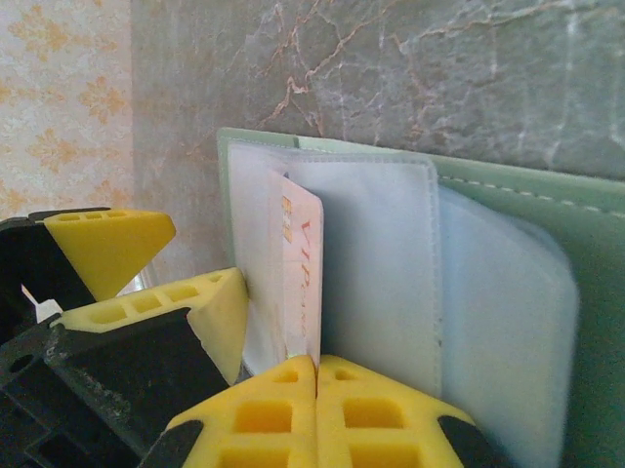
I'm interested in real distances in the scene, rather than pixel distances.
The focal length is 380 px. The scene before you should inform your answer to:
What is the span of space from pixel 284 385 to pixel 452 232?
0.144 ft

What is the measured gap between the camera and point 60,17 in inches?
17.56

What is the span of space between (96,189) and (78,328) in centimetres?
52.2

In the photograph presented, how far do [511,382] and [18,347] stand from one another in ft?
0.395

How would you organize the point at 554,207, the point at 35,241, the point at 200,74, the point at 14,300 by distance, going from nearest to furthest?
1. the point at 554,207
2. the point at 14,300
3. the point at 35,241
4. the point at 200,74

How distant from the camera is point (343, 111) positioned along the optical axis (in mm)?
102

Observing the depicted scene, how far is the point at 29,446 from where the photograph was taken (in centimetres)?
10.1

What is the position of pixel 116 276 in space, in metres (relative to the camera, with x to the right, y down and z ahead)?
(-0.113, 0.026, 0.215)

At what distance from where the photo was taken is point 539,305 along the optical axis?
5.6 centimetres

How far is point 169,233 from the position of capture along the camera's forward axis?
226mm

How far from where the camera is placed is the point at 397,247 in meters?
0.080

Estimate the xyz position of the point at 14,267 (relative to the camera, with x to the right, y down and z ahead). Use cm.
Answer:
(-14.7, 1.8, 18.4)

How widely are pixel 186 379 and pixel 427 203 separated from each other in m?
0.095

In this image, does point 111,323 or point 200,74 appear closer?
point 111,323

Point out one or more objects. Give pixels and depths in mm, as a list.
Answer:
- credit card (303,263): 99 mm

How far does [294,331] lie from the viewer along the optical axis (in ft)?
0.348

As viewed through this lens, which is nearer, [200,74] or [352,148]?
[352,148]

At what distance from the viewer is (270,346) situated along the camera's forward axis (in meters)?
0.141
